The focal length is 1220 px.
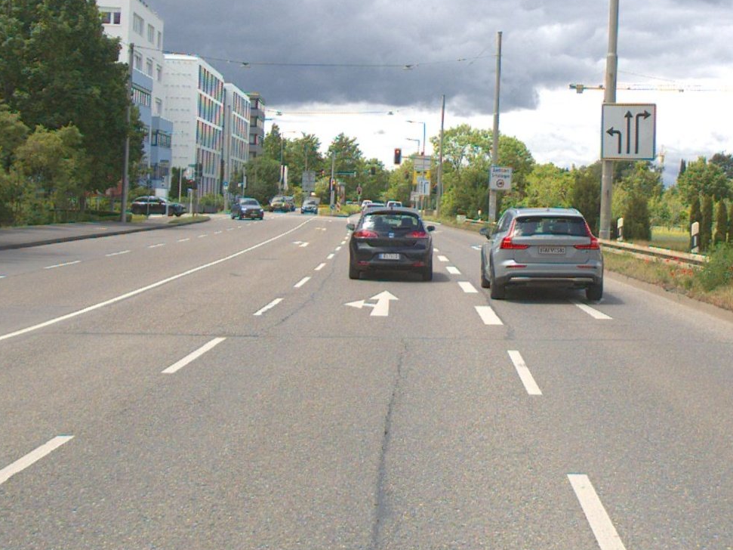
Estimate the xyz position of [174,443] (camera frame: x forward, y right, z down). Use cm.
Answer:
(792, -122, 102)

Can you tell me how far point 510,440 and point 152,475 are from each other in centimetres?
241

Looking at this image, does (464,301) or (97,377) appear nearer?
(97,377)

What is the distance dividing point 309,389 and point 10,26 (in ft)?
177

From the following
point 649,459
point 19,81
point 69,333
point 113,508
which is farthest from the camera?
point 19,81

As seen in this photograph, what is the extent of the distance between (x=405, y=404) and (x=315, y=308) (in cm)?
885

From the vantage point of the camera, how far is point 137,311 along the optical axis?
17210mm

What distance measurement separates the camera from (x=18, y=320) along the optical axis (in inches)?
621

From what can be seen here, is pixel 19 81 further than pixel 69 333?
Yes

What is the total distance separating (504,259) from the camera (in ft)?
63.2

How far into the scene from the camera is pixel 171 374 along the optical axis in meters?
10.9

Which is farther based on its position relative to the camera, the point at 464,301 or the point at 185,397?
the point at 464,301

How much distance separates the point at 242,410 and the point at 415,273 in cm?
1556

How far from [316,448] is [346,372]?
370cm

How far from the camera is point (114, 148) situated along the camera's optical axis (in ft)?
214

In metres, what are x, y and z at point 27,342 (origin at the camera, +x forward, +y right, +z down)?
(13.31, -3.63, 0.69)

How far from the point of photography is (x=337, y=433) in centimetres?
823

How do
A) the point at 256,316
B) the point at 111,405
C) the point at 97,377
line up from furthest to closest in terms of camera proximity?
the point at 256,316, the point at 97,377, the point at 111,405

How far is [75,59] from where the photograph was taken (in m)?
61.1

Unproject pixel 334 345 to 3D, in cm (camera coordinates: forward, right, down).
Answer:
(1334, -35, 73)

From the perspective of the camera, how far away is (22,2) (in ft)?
202

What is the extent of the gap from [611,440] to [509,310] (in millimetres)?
9846

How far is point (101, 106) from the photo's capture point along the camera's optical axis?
6222cm
